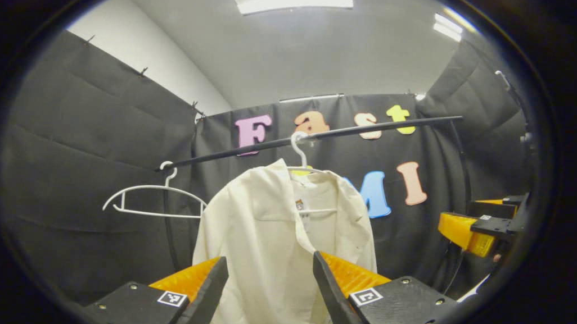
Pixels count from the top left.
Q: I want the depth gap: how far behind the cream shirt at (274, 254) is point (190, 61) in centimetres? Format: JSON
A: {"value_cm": 138.2}
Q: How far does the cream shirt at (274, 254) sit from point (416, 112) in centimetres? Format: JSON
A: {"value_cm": 131.1}
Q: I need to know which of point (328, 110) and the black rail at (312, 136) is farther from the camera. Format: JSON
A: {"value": "point (328, 110)"}
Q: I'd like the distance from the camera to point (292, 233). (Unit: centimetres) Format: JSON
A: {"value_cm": 30.4}
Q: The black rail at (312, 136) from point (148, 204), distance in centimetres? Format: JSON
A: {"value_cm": 97.7}
